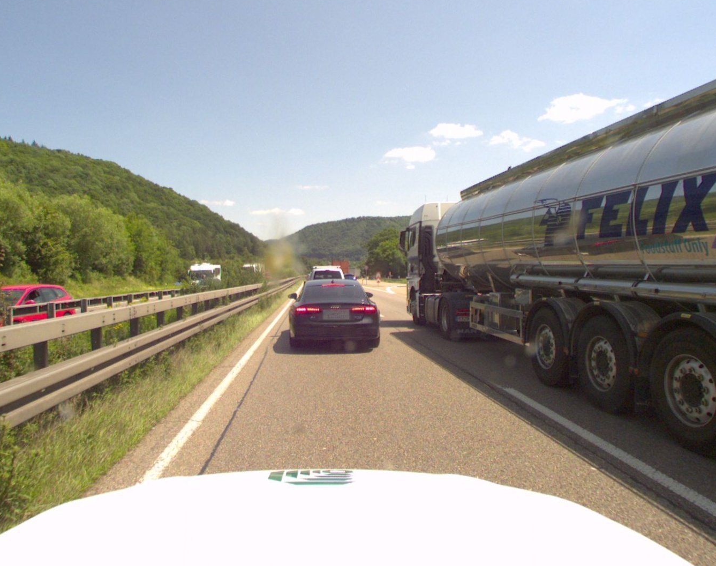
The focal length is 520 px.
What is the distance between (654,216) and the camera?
5310 millimetres

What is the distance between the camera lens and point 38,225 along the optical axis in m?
46.7

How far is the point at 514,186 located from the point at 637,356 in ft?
15.2

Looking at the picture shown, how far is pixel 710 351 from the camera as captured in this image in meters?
4.48

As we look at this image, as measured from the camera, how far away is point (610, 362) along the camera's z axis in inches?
232

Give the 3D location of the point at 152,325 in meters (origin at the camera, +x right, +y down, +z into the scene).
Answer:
(-3.86, 0.79, 9.34)

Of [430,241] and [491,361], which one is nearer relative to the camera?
[491,361]

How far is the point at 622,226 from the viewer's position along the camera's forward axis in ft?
19.0

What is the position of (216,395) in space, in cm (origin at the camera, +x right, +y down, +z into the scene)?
(-187, 145, 663)

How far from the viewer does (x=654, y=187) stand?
209 inches

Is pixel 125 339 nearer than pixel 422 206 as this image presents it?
Yes

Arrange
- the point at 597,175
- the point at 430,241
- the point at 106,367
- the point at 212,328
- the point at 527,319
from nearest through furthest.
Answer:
the point at 106,367, the point at 597,175, the point at 527,319, the point at 212,328, the point at 430,241

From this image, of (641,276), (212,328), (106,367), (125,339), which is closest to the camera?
(106,367)

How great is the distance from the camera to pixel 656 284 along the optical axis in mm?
6213

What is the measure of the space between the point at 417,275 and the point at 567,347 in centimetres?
884

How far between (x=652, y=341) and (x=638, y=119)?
2.84 meters

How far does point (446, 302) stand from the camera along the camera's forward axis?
1216cm

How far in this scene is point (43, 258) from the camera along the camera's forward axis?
48.0 metres

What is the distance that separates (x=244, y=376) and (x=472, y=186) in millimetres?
7389

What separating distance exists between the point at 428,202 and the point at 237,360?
7.93 metres

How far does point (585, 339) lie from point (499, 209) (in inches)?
144

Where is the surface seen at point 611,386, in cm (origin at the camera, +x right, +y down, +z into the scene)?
(266, 108, 591)

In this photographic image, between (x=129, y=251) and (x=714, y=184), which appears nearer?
(x=714, y=184)
